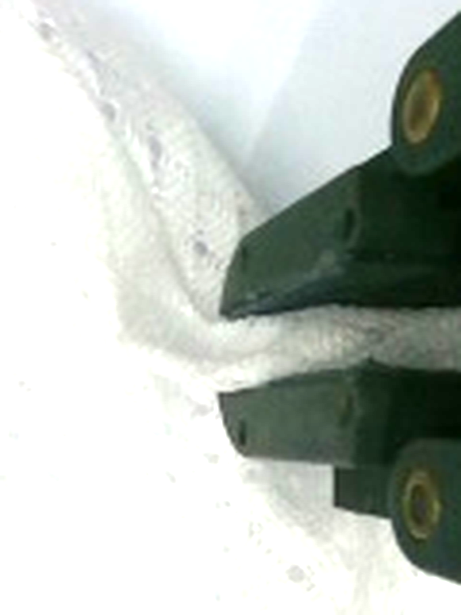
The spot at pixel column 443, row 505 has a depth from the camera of 66 mm.
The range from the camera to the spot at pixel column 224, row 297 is 104 mm.
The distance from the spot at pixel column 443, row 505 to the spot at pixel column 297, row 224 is 33 mm.
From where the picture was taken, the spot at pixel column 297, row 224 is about 86 mm away.
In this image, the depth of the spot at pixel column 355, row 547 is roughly 116 mm.
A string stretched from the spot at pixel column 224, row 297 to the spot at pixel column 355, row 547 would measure 42 mm.
